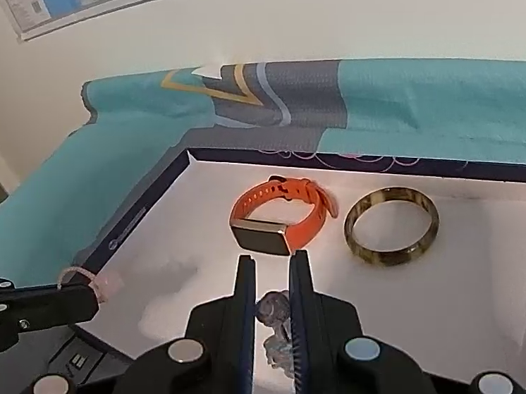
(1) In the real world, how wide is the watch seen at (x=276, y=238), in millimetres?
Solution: 68 mm.
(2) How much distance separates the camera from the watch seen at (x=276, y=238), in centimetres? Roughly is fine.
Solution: 27 cm.
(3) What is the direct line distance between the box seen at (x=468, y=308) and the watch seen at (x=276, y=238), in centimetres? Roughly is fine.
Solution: 13 cm.
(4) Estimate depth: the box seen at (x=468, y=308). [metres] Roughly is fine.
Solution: 0.21 m.
